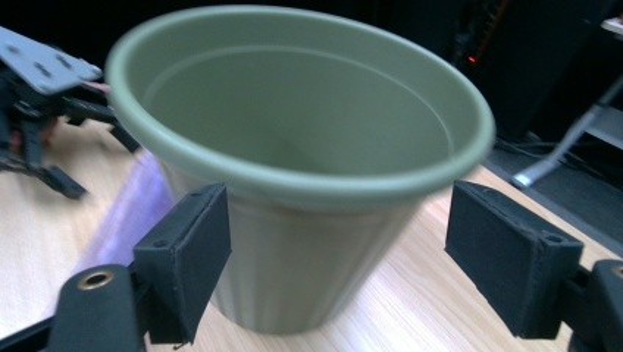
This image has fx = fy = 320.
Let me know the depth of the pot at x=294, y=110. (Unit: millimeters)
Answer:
~279 mm
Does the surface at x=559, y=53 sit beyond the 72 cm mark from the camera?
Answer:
yes
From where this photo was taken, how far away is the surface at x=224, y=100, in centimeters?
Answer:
~24.9 cm
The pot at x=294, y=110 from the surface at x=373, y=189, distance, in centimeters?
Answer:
~16.6 cm
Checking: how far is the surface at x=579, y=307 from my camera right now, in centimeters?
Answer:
~6.1 cm
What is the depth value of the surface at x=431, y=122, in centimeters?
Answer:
~22.5 cm
